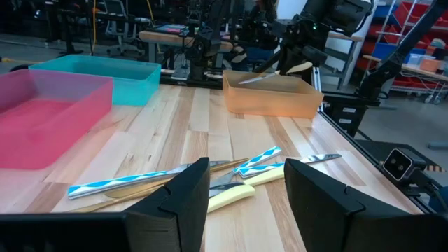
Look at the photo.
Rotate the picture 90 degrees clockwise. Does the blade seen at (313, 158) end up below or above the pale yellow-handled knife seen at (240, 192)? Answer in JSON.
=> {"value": "below"}
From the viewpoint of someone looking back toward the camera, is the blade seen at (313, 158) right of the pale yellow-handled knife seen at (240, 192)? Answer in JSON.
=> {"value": "no"}
